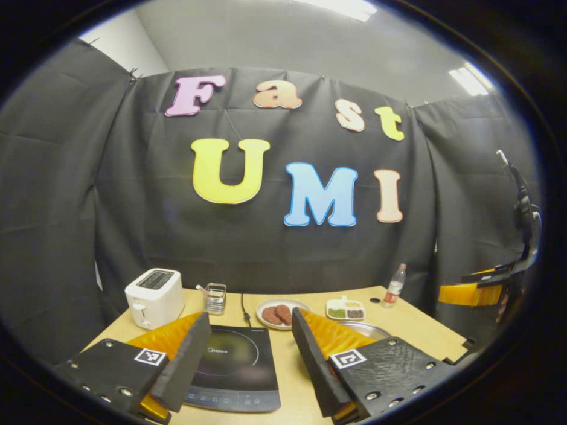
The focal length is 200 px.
Please estimate how far the point at (176,113) lies from the point at (337,258). Answer in metres.
=> About 1.173 m
What depth does the camera see the point at (175,200) at? Answer in metres.
=> About 0.758 m
Which of the point at (385,135) or the point at (176,113) is the shorter distance from the camera?
=> The point at (176,113)
Give the depth of the point at (334,238) relative to the camera. Answer in metres.
=> About 0.941 m
How far off is the point at (337,258) from whoever took this picture? Answer in metres.
=> About 0.947 m
What distance separates the point at (172,183) from the point at (334,238)? Answer in metres.
=> About 0.828 m
